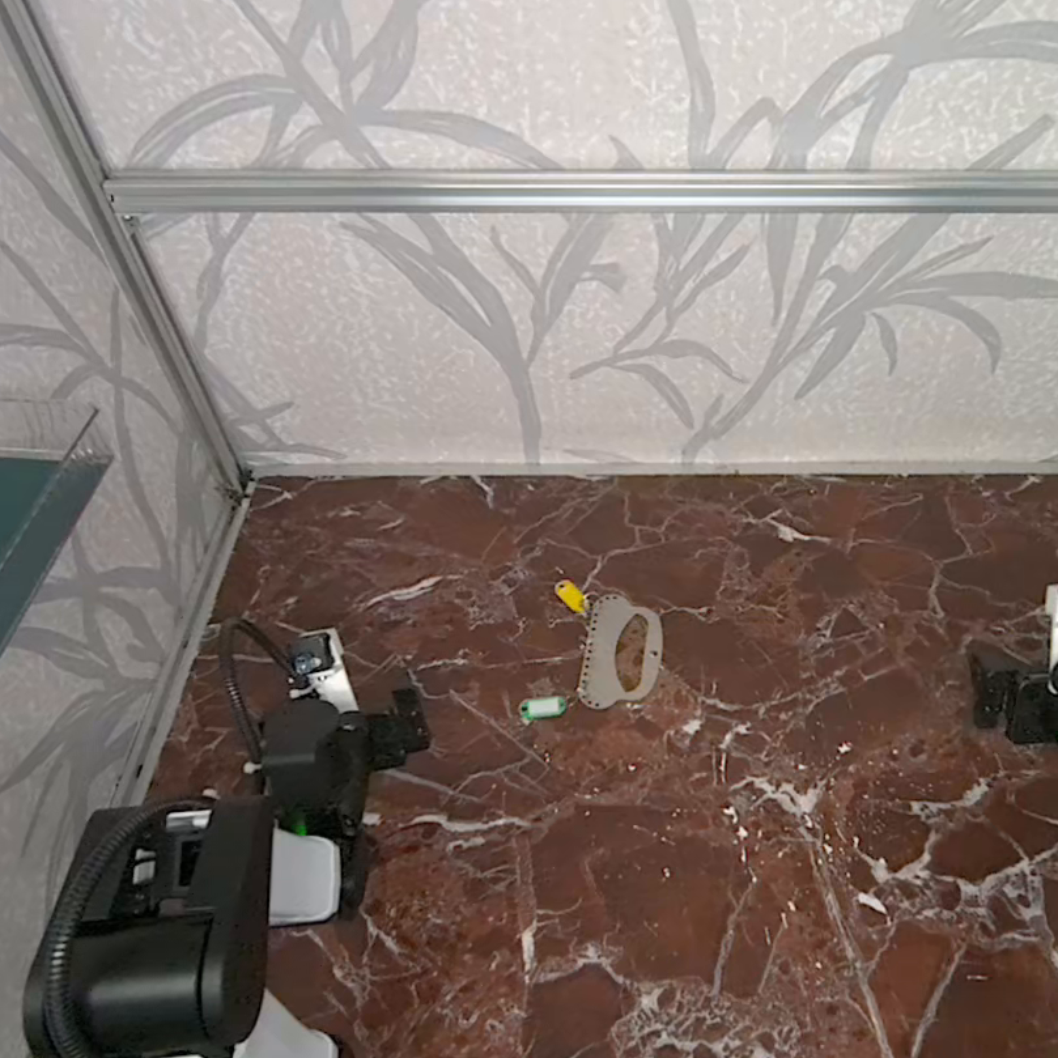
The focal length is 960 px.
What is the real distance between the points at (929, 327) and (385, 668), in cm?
73.3
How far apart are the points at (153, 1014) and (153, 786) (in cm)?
58.1
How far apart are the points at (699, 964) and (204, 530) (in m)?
0.815
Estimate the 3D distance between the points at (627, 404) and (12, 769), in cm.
74.7
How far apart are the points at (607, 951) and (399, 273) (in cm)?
73.3
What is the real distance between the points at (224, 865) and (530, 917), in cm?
43.6
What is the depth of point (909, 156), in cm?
96.2
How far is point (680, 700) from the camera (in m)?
1.029
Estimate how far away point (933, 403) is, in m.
1.216
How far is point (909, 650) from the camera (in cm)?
107.1
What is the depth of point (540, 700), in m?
1.028
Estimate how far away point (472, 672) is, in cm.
105.0
